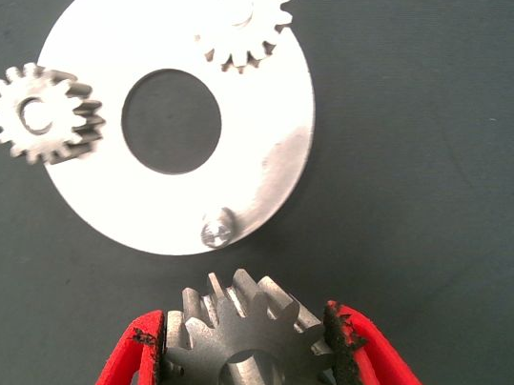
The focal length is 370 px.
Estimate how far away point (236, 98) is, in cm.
17.3
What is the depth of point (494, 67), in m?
0.17
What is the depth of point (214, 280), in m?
0.10
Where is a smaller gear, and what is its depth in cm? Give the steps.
Location: (49, 120)
Edges: (31, 162), (57, 71)
Size in pixels = √((57 − 31)² + (162 − 71)²) = 95 px
True size ≈ 4.0 cm
Depth = focal length × true size ÷ size in pixels = 370 × 4.0 ÷ 95 = 15.6 cm
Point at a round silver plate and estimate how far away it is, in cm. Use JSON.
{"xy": [110, 41], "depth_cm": 16.6}
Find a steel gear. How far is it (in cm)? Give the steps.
Location: (239, 33)
Edges: (200, 31), (279, 31)
Size in pixels = 279 − 200 = 79 px
True size ≈ 3.1 cm
Depth = focal length × true size ÷ size in pixels = 370 × 3.1 ÷ 79 = 14.5 cm
